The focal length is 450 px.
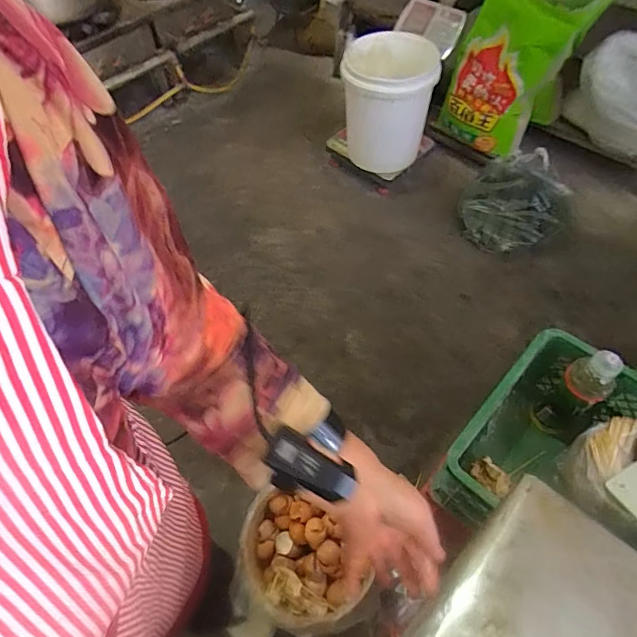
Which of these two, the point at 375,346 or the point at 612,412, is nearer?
the point at 612,412

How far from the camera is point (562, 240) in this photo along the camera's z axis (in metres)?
1.54

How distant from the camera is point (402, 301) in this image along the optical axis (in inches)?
59.32

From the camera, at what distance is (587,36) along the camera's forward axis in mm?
1779

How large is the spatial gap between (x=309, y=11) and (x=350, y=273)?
151.1 centimetres

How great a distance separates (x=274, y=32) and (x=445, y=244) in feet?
5.09

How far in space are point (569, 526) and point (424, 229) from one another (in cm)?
138.6

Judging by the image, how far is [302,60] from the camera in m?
2.32

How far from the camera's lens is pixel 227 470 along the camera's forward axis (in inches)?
45.25

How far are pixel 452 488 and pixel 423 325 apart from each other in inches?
30.21

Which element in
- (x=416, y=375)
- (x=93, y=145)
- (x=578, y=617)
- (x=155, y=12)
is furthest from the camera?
(x=155, y=12)

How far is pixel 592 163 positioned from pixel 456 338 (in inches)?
39.80

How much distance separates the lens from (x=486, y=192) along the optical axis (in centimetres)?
161.1

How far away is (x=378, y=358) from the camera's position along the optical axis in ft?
4.62

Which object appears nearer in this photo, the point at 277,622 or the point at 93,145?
the point at 93,145

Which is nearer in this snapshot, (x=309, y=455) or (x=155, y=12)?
(x=309, y=455)

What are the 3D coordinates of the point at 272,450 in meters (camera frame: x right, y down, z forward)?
(-0.034, 0.099, 0.338)

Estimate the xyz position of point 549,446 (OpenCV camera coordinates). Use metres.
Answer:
(0.429, 0.238, 0.844)

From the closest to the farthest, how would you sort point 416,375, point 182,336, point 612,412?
point 182,336
point 612,412
point 416,375

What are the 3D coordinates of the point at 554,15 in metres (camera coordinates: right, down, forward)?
(0.717, -0.920, 1.387)

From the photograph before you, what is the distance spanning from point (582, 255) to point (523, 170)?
0.35 meters

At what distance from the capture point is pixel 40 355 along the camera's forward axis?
152mm

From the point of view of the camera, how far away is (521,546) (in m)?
0.43
